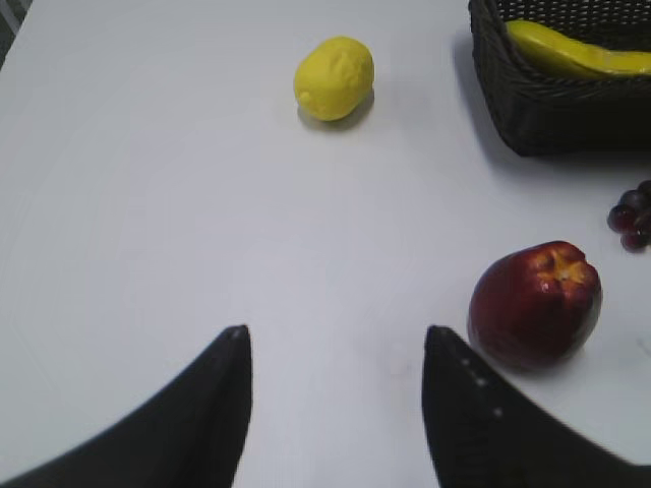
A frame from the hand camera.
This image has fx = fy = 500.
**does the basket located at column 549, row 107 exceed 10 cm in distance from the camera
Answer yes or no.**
yes

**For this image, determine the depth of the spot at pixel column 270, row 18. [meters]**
0.521 m.

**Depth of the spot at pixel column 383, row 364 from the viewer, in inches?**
Around 12.9 in.

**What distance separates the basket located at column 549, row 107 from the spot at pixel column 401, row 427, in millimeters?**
Somewhere around 235 mm.

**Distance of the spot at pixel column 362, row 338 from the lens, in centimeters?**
Its depth is about 33.8 cm.

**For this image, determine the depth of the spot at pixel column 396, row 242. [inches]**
It's roughly 14.9 in from the lens.

